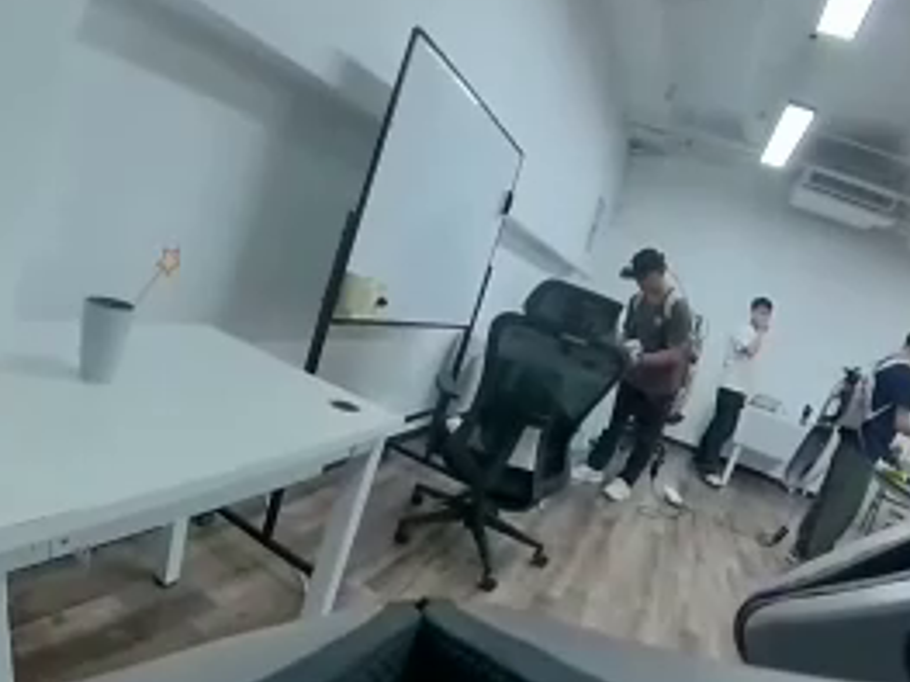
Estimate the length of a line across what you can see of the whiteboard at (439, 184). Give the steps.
Real size ≈ 87.0 cm
Opposite edges: (396, 324), (470, 89)
Size in the image = √((470 - 396)² + (324 - 89)²) = 246 px
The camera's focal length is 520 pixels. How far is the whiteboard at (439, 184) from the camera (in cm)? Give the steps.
Depth = focal length × real size / size in the image = 520 × 87.0 / 246 = 183.9 cm
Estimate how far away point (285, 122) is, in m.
1.479
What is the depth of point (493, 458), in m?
1.765
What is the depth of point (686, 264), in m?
4.800
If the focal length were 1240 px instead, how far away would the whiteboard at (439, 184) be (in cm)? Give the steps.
Depth = focal length × real size / size in the image = 1240 × 87.0 / 246 = 438.5 cm
